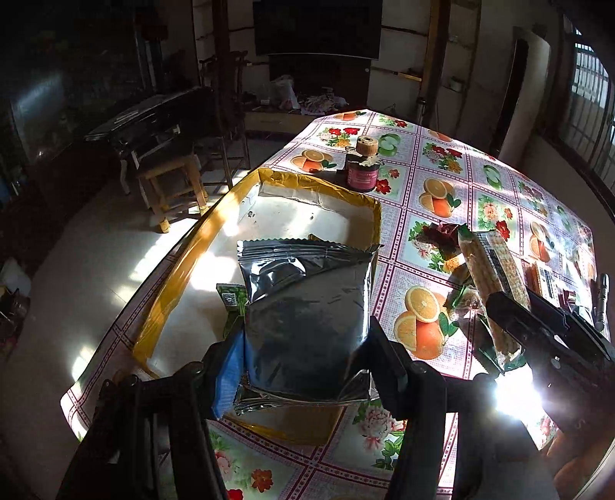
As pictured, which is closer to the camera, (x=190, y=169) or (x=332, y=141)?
(x=332, y=141)

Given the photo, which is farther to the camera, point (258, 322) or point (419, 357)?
point (419, 357)

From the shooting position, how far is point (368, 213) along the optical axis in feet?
1.042

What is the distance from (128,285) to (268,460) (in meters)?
1.428

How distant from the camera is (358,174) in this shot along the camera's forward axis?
13.86 inches

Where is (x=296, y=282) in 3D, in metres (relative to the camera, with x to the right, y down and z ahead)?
(-0.005, 0.010, 0.107)

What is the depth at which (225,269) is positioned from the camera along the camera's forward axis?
0.887 feet

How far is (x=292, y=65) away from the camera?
5.991 feet

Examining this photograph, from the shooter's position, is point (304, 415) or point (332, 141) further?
point (332, 141)

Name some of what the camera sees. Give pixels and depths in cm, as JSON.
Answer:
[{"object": "yellow box", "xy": [185, 265], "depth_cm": 22.6}, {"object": "silver bag", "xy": [308, 308], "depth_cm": 10.3}]

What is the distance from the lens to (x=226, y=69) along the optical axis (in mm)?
1035

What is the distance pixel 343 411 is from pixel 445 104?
2.376 meters

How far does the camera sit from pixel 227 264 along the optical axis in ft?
0.904

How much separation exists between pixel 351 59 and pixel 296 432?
254.1 centimetres

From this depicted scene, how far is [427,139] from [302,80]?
7.230ft

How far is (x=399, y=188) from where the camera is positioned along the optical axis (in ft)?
1.276

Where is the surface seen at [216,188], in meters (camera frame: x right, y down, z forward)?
(-0.685, -0.533, 1.638)

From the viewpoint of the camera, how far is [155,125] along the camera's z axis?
44.33 inches
